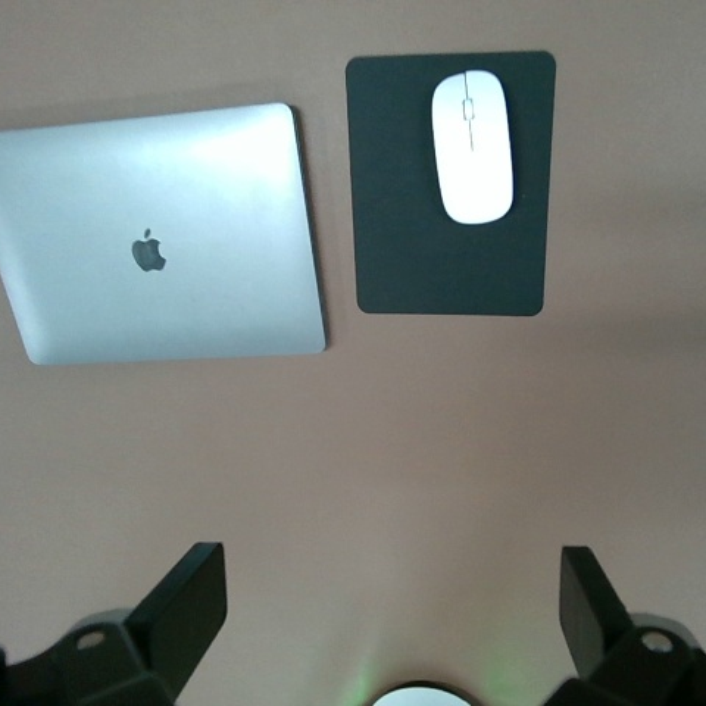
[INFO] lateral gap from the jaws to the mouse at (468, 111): 40 millimeters right
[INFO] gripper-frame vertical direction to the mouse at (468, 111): up
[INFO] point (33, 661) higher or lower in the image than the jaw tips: lower
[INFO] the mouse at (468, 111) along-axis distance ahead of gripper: 289 millimeters
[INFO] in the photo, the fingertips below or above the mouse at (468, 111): below
